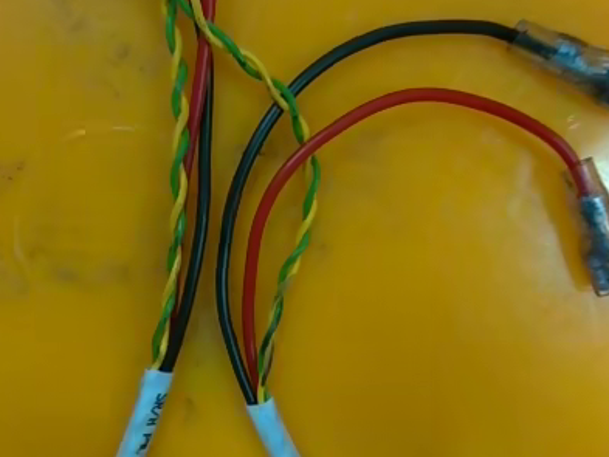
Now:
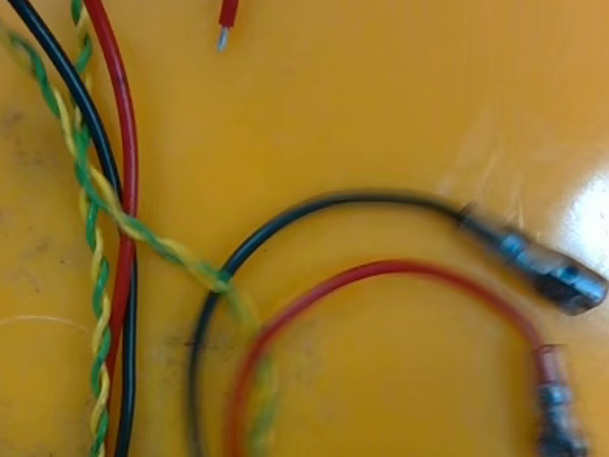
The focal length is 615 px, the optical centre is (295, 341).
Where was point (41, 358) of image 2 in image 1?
[120, 168]
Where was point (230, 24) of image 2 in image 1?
out of view
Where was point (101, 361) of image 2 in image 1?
[180, 161]
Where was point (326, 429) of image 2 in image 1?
[390, 242]
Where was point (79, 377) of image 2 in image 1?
[156, 187]
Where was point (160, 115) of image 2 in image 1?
out of view
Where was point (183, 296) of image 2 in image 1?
[256, 105]
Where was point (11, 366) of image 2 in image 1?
[92, 175]
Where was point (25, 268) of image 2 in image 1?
[106, 76]
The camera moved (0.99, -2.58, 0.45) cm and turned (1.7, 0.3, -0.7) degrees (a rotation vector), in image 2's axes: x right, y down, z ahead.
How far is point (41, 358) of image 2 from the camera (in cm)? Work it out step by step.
Match in image 1: (120, 168)
Lens distortion: small
Corrected for the turn = (120, 168) rotated by (-1.7, -0.3, 0.7) degrees = (120, 185)
Disparity in y = 185 - 358 = -173 px
Pixels from centre = 185 - 341 = -156 px
Depth = (focal length * move down - pixels from centre * move ahead) / disparity = (615 * (-2.58) - (-156) * 0.45) / (-173) = (-1586.7 - (-70.2)) / (-173) = -1516.5 / (-173) = 8.8 cm
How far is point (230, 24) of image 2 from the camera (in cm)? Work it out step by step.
Match in image 1: out of view, so can't triangulate
Depth ≈ 7.7 cm
